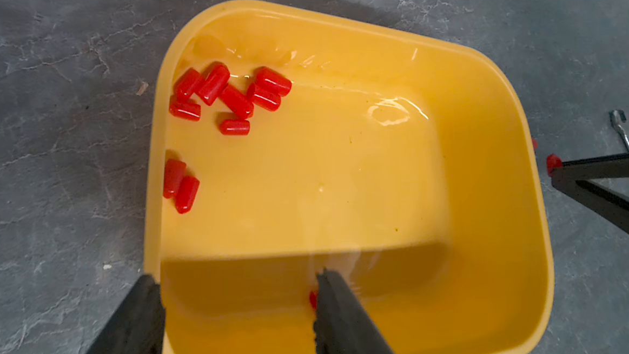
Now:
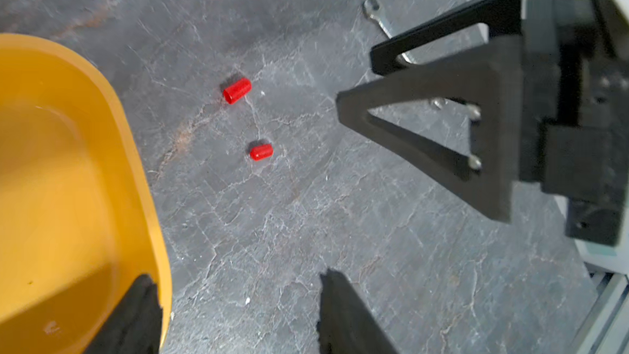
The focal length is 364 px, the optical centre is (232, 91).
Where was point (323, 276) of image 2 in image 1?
[567, 337]
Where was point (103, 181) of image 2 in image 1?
[444, 177]
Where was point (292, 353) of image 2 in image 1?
out of view
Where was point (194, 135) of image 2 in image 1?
hidden
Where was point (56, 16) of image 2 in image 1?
hidden
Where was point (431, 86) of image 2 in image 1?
moved
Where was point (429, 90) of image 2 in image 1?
moved
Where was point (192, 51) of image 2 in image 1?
hidden
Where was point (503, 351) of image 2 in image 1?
out of view
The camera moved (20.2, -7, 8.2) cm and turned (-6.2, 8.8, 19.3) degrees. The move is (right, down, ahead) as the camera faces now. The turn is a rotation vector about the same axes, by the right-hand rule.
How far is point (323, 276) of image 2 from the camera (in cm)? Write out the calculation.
In image 1: (567, 337)
Lens distortion: small, but non-square pixels can throw off triangulation
Depth ≈ 27.7 cm
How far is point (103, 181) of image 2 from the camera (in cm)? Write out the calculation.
In image 1: (444, 177)
Lens distortion: small
Without the rotation = (444, 177) rotated by (6.2, -8.8, -19.3) degrees = (383, 73)
Parallax in x = 383 - 103 = 280 px
Pixels from centre = 383 - 232 = 151 px
Depth = (focal length × move right - pixels from centre × move ahead) / parallax = (364 × 20.2 - 151 × 8.2) / 280 = (7352.8 - 1238.2) / 280 = 6114.6 / 280 = 21.8 cm
